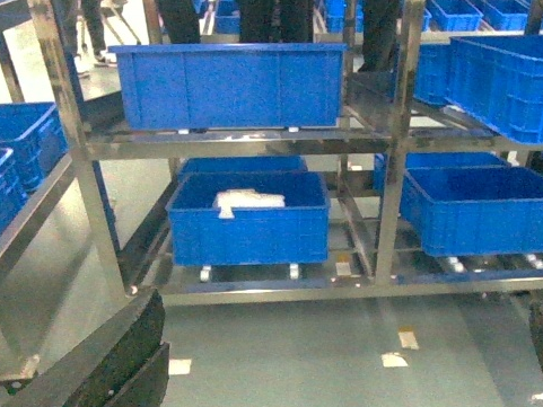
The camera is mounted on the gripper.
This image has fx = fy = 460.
(1) Is it the case that pixel (128, 311) is closer to the camera than pixel (207, 270)?
Solution: Yes.
(2) Between pixel (33, 395) and pixel (12, 14), what's closest to the camera?
Solution: Pixel (33, 395).
(3) Of the two, pixel (359, 249) and pixel (149, 341), which one is farther back?
Solution: Pixel (359, 249).
(4) I'd like the distance from the camera to pixel (203, 295).
Solution: Approx. 117.6 centimetres.
